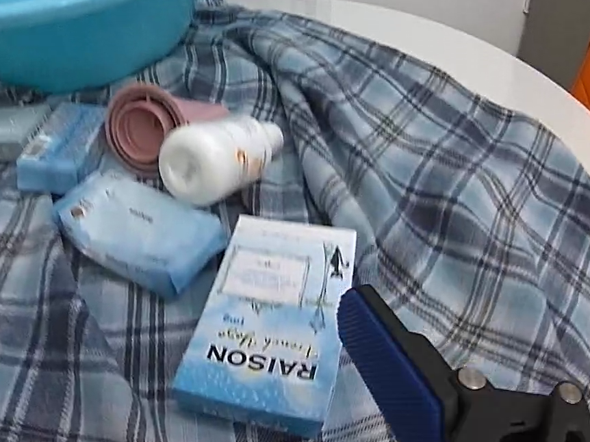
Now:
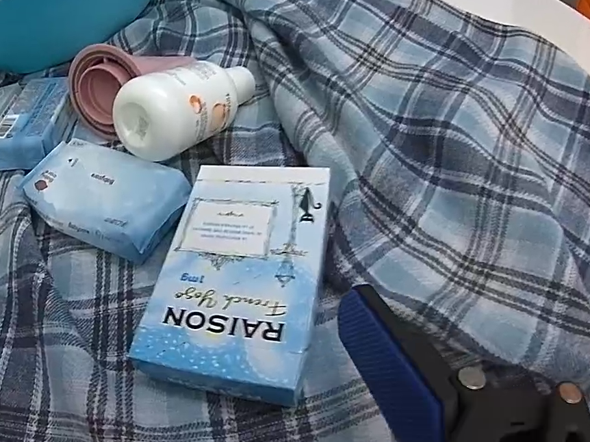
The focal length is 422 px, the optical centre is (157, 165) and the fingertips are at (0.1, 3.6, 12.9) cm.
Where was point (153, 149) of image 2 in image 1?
[197, 195]
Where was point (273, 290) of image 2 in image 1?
[307, 336]
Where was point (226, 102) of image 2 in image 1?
[262, 158]
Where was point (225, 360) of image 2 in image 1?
[264, 395]
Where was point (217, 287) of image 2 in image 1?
[257, 329]
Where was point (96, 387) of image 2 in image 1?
[137, 415]
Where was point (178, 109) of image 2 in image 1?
[226, 161]
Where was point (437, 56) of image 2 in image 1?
[447, 134]
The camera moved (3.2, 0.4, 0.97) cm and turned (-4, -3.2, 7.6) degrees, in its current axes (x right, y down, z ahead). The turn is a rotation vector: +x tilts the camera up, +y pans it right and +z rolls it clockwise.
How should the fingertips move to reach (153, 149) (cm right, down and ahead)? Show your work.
Match in image 1: (197, 195)
Lens distortion: small
Corrected for the turn = (197, 195) rotated by (4, 3.2, -7.6) degrees = (222, 159)
Shift in x = 222 - 153 = 69 px
Pixels from centre = 222 - 157 = 65 px
Depth = (focal length * move right - pixels from centre * move ahead) / shift = (422 * 3.2 - 65 * 0.97) / 69 = (1350.4 - 63.05) / 69 = 1287.35 / 69 = 18.7 cm
Right of the camera = (x - centre x) * depth / focal length = (153 - 157) * 18.7 / 422 = -0.2 cm
Down from the camera = (y - centre y) * depth / focal length = (149 - 165) * 18.7 / 422 = -0.7 cm
Offset = (right, down, depth) - fingertips = (-0.2, -0.7, 18.7) - (0.1, 3.6, 12.9) = (-0.3, -4.3, 5.8) cm
Would closing now pinch that exact spot? no
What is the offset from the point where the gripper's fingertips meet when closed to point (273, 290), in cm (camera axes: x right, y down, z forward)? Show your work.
Match in image 1: (307, 336)
Lens distortion: too large to triangulate
Estimated depth: about 12.8 cm
Right of the camera: about 3.7 cm
Down from the camera: about 4.0 cm
Offset = (right, down, depth) - fingertips = (3.7, 4.0, 12.8) - (0.1, 3.6, 12.9) = (3.6, 0.4, -0.1) cm
Would closing now pinch that exact spot? maybe
